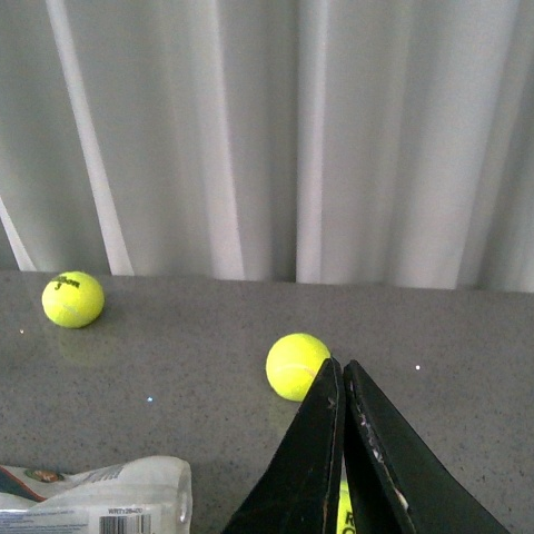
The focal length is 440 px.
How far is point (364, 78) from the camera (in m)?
0.506
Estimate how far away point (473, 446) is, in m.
0.413
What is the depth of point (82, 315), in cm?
54.0
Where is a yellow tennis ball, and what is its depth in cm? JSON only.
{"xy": [73, 297], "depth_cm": 52.8}
